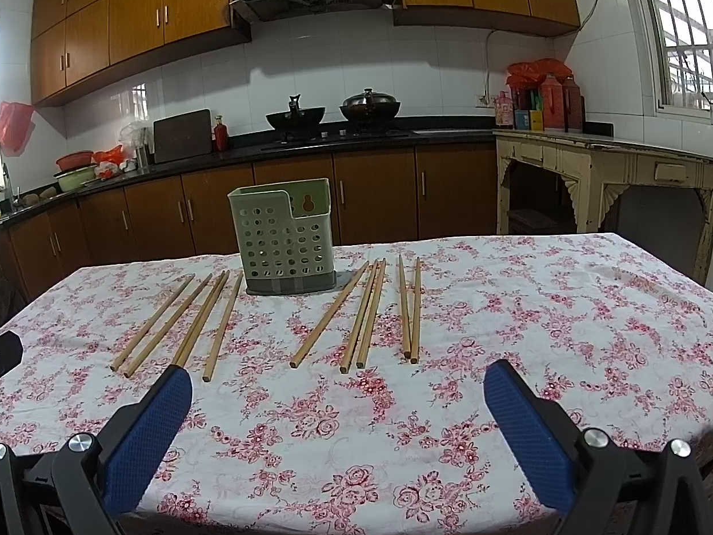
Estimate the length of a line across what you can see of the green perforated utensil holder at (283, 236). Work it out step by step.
Physical size ≈ 12.9 cm
Edge pixels: (238, 244), (331, 234)
Size in pixels = √((331 - 238)² + (244 - 234)²) = 94 px
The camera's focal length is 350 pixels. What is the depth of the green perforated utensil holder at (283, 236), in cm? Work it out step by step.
Depth = focal length × physical size / size in pixels = 350 × 12.9 / 94 = 48.0 cm
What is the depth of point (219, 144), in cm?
204.1
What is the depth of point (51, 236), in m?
1.442
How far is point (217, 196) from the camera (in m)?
1.659
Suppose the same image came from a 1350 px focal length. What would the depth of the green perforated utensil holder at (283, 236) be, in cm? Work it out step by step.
Depth = focal length × physical size / size in pixels = 1350 × 12.9 / 94 = 185.3 cm
